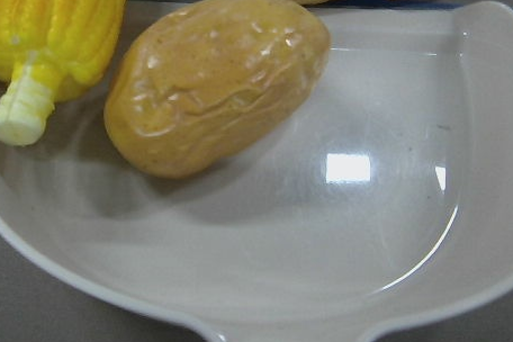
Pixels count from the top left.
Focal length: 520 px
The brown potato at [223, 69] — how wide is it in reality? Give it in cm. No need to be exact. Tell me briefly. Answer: That'd be about 6 cm.
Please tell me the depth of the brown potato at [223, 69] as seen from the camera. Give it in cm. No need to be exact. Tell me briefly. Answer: It's 19 cm away.
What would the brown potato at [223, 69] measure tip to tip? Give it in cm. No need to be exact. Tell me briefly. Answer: Best guess, 9 cm.
